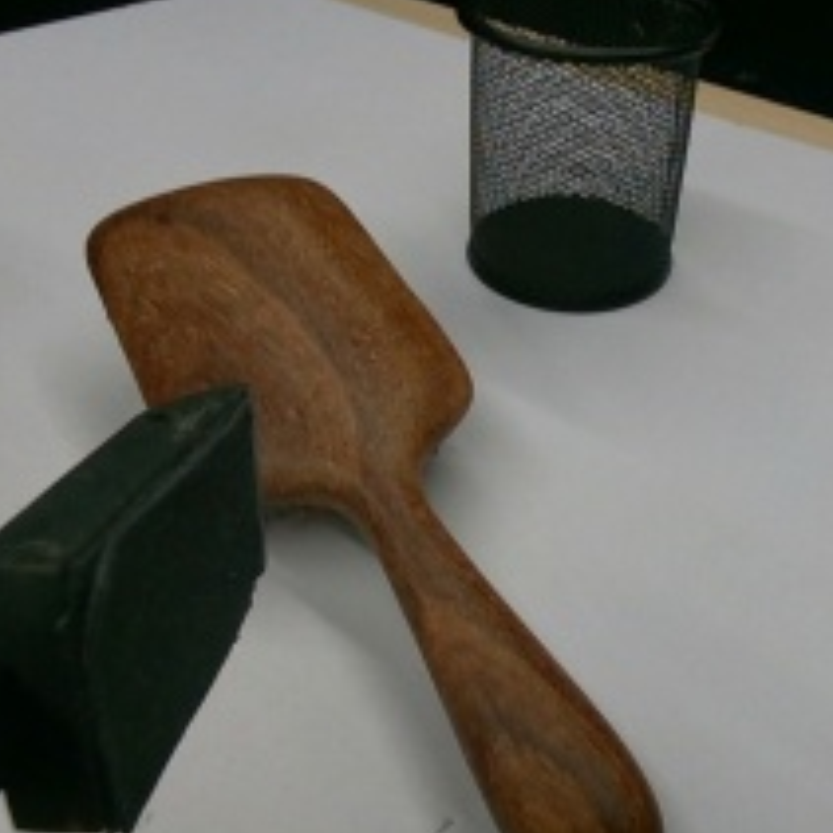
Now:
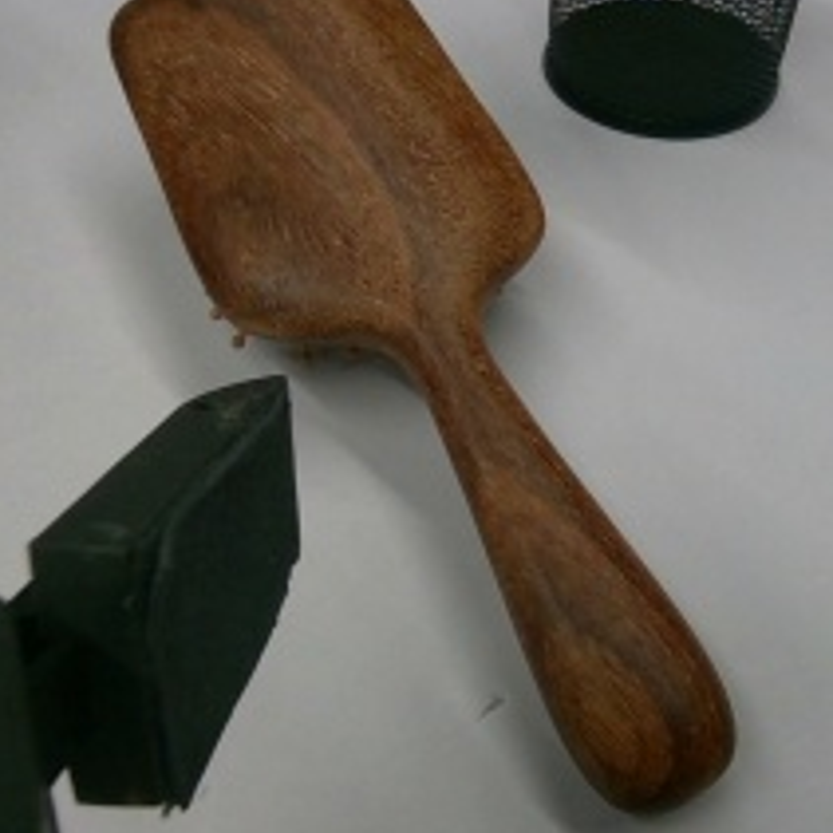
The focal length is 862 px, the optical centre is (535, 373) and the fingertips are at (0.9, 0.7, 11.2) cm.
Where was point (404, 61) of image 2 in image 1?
[346, 259]
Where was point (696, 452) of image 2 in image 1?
[620, 581]
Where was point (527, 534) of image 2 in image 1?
[467, 659]
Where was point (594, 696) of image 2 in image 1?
[534, 799]
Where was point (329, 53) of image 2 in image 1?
[281, 255]
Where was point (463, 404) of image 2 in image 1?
[406, 550]
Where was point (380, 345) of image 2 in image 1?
[331, 502]
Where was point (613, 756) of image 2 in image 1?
out of view
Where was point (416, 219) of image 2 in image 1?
[360, 391]
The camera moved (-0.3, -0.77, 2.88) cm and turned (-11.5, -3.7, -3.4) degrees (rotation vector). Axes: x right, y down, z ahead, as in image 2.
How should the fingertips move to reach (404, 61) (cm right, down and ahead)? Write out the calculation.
In image 1: (346, 259)
Lens distortion: small
Corrected for the turn = (346, 259) rotated by (11.5, 3.7, 3.4) degrees = (408, 68)
Parallax in y = 68 - 61 = 7 px, too small to triangulate
Depth by eye ≈ 21.9 cm
Right of the camera = (x - centre x) * depth / focal length = (404 - 535) * 21.9 / 862 = -3.3 cm
Down from the camera = (y - centre y) * depth / focal length = (61 - 373) * 21.9 / 862 = -7.9 cm
From the fingertips = (right, down, depth) - fingertips = (-3.3, -7.9, 21.9) - (0.9, 0.7, 11.2) = (-4.2, -8.6, 10.7) cm
If I closed now, would that point be between the fingertips? no
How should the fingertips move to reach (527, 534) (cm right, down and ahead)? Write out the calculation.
In image 1: (467, 659)
Lens distortion: small
Corrected for the turn = (467, 659) rotated by (11.5, 3.7, 3.4) degrees = (514, 473)
Parallax in y = 473 - 534 = -61 px
Pixels from centre = 473 - 373 = 100 px
Depth = (focal length * move down - pixels from centre * move ahead) / parallax = (862 * (-0.77) - 100 * 2.88) / (-61) = (-663.74 - 288) / (-61) = -951.74 / (-61) = 15.6 cm
Right of the camera = (x - centre x) * depth / focal length = (527 - 535) * 15.6 / 862 = -0.1 cm
Down from the camera = (y - centre y) * depth / focal length = (534 - 373) * 15.6 / 862 = 2.9 cm
From the fingertips = (right, down, depth) - fingertips = (-0.1, 2.9, 15.6) - (0.9, 0.7, 11.2) = (-1.0, 2.2, 4.4) cm
If I closed now, would that point be between the fingertips? no
